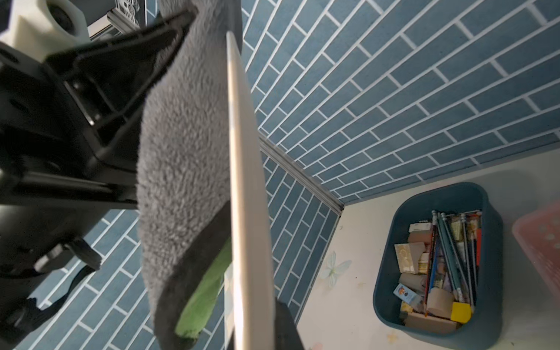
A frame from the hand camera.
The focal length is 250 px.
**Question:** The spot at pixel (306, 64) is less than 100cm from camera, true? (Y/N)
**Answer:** Y

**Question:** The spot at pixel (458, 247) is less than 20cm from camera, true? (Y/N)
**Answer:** N

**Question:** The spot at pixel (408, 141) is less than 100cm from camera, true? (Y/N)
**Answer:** Y

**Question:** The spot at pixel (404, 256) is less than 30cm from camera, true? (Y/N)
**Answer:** N

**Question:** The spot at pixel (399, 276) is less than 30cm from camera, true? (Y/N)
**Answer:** N

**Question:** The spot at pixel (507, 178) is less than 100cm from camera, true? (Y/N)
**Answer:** Y

